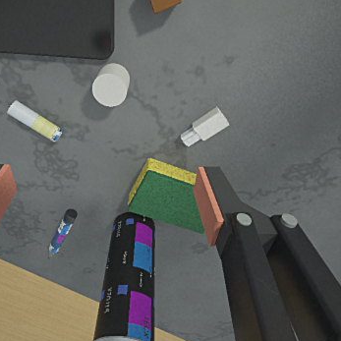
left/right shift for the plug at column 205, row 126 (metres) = right: 0.08
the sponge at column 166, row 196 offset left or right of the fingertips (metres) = right: 0.05
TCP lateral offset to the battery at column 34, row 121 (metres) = left: 0.08
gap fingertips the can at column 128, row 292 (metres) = 0.16
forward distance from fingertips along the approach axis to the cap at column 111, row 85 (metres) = 0.10
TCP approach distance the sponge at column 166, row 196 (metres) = 0.09
